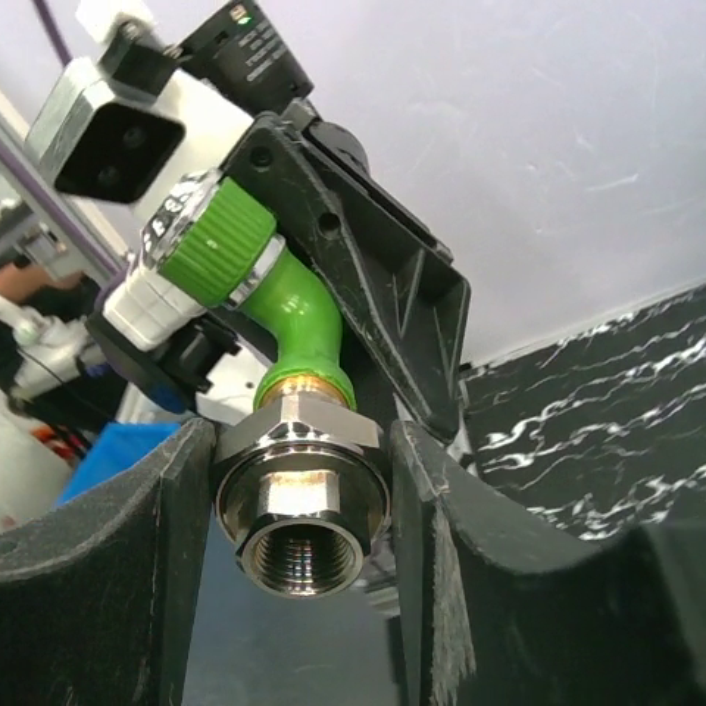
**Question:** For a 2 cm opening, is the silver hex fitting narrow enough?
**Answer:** No

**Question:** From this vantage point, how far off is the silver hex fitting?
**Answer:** 13.2 cm

